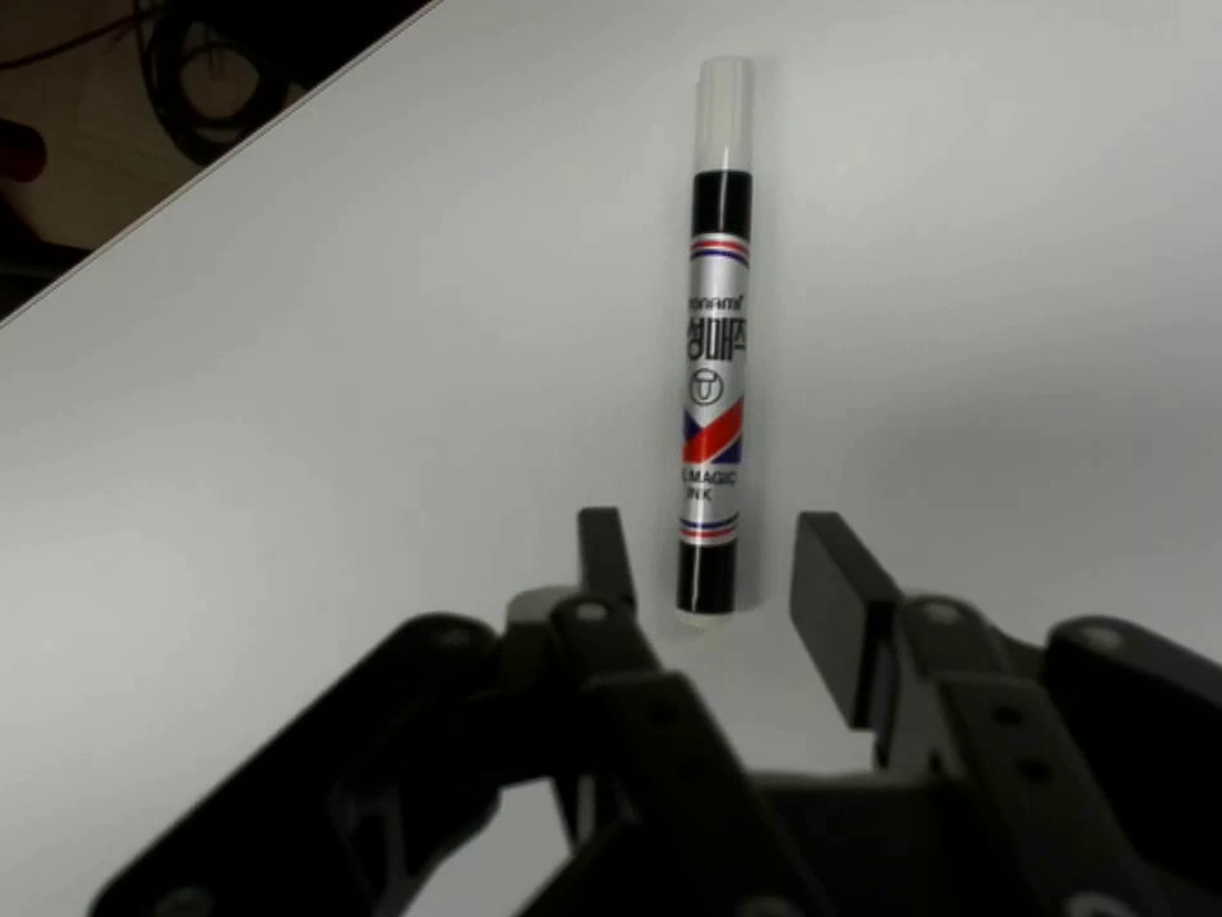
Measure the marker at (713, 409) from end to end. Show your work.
Actual size ≈ 14.6 cm
Edge pixels: (706, 614), (727, 58)
Size in the image = √((727 − 706)² + (614 − 58)²) = 556 px
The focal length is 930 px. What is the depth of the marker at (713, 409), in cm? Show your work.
Distance from the camera = focal length × actual size / size in the image = 930 × 14.6 / 556 = 24.4 cm
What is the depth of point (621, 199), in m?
0.26
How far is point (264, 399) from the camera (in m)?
0.28
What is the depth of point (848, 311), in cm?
24.8
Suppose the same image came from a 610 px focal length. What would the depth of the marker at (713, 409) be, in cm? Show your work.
Distance from the camera = focal length × actual size / size in the image = 610 × 14.6 / 556 = 16.0 cm
